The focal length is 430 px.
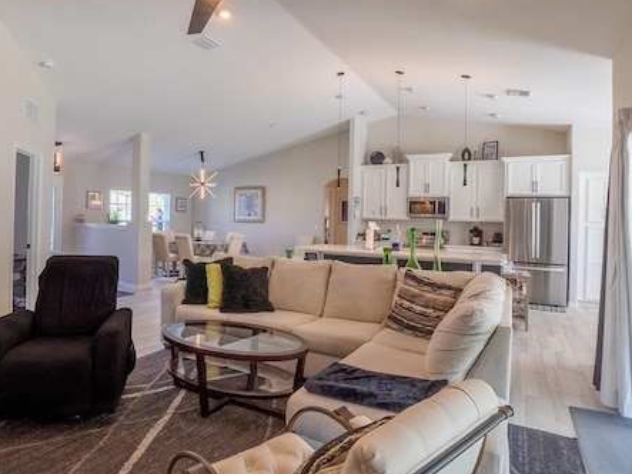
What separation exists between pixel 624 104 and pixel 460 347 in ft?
9.02

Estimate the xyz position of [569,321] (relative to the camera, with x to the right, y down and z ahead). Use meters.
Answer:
(3.32, 1.10, 5.95)

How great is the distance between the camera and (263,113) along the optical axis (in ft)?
24.3

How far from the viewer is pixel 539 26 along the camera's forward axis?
348 cm

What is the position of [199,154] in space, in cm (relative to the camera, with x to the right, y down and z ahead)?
(-261, -183, 940)

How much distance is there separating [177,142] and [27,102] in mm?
3680

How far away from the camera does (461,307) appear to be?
2.36 m

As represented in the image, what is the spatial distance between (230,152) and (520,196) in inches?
232

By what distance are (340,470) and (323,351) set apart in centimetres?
227

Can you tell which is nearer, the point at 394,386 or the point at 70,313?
the point at 394,386

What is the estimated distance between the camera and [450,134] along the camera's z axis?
26.2 ft

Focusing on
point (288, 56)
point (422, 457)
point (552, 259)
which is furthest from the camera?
point (552, 259)

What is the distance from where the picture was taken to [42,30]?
393 cm

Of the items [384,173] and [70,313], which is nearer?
[70,313]

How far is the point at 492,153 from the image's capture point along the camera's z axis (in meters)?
7.54

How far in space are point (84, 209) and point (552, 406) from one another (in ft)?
29.4

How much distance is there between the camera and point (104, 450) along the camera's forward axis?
236 cm

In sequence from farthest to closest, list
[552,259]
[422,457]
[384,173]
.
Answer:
1. [384,173]
2. [552,259]
3. [422,457]

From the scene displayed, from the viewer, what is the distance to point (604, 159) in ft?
21.6

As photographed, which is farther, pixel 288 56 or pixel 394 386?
pixel 288 56

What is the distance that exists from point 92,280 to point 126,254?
4.69 meters

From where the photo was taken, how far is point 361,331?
3.28 m

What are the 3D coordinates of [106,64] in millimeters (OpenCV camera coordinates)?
(-2435, -1996, 4803)
